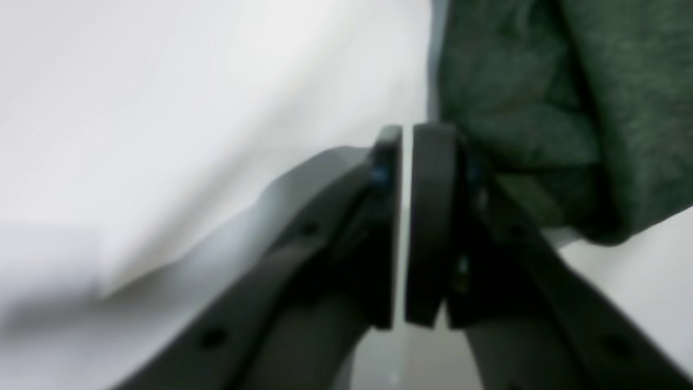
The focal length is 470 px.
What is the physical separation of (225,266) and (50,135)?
2.01 inches

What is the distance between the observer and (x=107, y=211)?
0.420 feet

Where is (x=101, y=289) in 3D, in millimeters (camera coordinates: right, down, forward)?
(-61, 24, 131)

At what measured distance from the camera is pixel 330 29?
130mm

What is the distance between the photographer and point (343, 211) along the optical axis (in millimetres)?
89

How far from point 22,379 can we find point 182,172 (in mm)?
64

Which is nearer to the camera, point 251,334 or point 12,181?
point 251,334

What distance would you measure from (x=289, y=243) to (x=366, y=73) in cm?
7.0

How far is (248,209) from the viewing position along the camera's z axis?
0.444 feet

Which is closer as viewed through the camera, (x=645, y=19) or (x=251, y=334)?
(x=251, y=334)

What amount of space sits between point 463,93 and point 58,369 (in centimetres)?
12.6

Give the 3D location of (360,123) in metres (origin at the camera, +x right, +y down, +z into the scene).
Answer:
(0.005, -0.021, 0.138)

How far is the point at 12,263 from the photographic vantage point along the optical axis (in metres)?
0.126

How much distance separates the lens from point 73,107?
0.122 metres

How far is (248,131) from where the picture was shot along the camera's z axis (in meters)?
0.131

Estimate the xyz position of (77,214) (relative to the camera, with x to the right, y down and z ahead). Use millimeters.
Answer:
(-64, 5, 126)

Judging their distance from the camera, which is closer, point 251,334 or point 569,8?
point 251,334

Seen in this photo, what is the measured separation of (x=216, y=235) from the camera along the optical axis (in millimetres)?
135

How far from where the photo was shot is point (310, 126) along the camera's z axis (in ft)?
0.442

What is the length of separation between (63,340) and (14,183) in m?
0.041

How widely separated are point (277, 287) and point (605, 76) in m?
0.104
